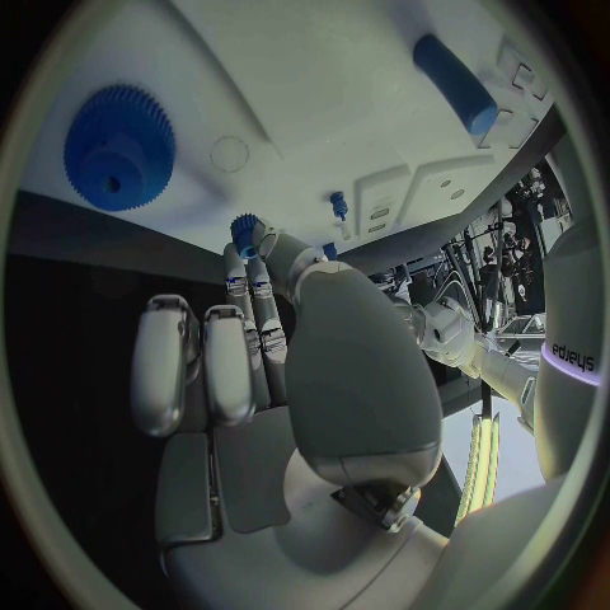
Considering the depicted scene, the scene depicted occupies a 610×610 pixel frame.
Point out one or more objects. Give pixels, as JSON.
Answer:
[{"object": "large blue gear", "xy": [118, 145]}]

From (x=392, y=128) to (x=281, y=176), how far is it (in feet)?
0.28

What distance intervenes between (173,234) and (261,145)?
107 millimetres

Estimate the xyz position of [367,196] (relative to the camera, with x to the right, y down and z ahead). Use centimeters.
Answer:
(6.8, -8.7, 15.2)

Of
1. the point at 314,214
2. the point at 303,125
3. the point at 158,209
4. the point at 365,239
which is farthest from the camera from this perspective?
the point at 365,239

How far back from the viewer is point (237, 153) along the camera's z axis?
0.283 feet

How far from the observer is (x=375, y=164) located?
0.12 m

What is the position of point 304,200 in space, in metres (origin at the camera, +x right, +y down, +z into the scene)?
(0.004, -0.078, 0.149)

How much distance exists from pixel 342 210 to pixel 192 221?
5.39 inches

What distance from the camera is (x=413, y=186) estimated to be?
0.15 metres

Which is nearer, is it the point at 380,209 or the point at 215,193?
the point at 215,193

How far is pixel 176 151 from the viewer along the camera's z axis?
6.9 cm

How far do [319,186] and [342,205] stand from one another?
0.03 m

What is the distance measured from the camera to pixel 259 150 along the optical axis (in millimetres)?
90

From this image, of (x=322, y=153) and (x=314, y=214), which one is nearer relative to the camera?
(x=322, y=153)

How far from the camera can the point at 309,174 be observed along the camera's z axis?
0.12m

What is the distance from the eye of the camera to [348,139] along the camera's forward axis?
9.2 cm

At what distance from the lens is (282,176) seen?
0.12 meters
